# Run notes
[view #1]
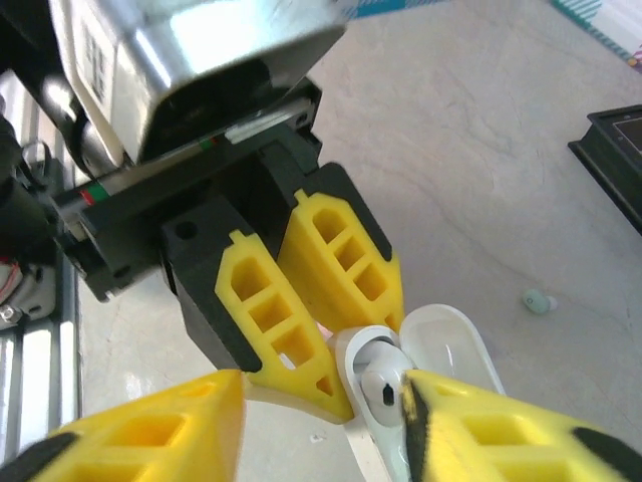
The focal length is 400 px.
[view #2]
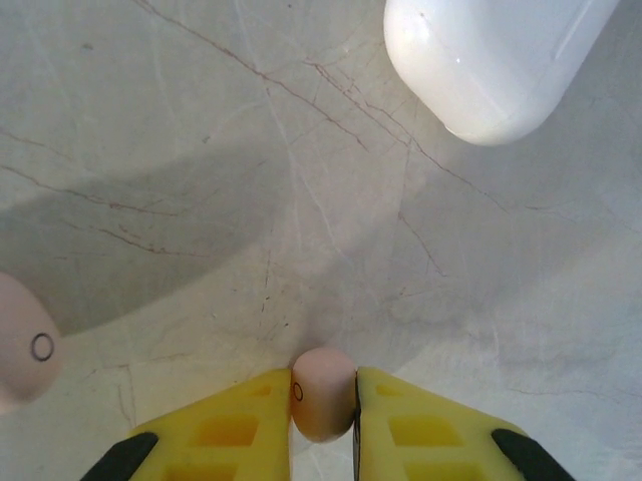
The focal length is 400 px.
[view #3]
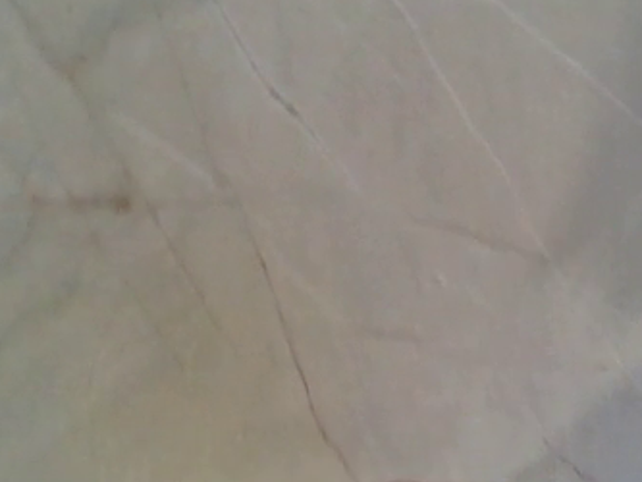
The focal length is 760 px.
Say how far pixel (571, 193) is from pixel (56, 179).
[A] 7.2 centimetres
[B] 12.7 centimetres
A

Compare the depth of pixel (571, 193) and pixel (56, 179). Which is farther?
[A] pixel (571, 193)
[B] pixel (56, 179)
A

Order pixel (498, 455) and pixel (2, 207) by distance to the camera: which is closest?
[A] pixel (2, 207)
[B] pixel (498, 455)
A

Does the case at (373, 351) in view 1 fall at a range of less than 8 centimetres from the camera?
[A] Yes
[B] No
B

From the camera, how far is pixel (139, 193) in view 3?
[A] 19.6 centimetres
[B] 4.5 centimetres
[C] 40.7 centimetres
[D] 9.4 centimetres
D

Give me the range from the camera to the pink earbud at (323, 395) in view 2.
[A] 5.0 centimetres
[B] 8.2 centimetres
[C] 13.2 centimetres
B

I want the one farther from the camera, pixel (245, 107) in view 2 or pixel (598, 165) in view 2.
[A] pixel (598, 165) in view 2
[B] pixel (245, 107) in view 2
A

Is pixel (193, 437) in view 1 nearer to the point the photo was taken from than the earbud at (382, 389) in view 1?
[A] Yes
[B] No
A

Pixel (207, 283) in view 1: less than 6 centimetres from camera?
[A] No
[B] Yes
A

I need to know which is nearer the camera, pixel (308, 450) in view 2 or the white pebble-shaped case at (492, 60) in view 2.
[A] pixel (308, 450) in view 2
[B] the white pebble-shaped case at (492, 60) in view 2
B

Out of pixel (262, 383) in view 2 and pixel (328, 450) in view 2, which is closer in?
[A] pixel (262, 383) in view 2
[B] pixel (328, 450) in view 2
A

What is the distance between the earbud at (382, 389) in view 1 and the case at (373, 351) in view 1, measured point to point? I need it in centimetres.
1.2 centimetres

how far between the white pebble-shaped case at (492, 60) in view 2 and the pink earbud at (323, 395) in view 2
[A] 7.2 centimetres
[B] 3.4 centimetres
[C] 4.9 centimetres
A

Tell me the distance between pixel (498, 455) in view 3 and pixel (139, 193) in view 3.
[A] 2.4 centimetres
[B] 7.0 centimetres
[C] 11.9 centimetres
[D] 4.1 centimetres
B

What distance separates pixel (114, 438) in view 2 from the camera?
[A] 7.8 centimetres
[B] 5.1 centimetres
A

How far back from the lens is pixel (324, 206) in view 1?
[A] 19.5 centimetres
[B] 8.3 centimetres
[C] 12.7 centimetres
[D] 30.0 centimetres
C

